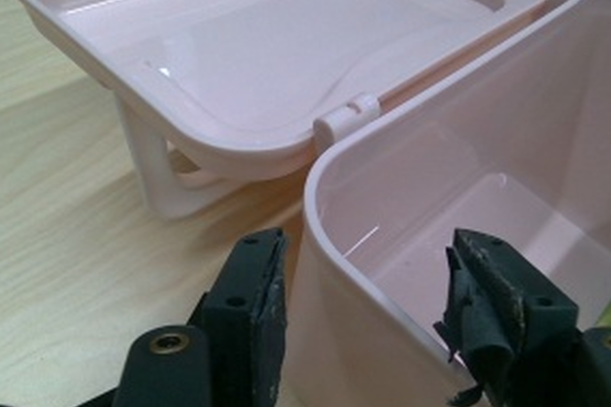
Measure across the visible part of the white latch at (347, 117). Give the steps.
Physical size ≈ 2.1 cm
Endpoints: (316, 138), (376, 100)
Size in pixels = √((376 − 316)² + (138 − 100)²) = 71 px
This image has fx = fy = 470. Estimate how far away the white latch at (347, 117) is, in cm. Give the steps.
Distance = focal length × physical size / size in pixels = 470 × 2.1 / 71 = 13.9 cm
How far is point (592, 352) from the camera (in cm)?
6.7
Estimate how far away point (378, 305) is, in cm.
11.1
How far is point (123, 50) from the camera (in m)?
0.190
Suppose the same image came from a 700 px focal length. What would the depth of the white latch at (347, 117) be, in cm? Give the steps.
Distance = focal length × physical size / size in pixels = 700 × 2.1 / 71 = 20.7 cm
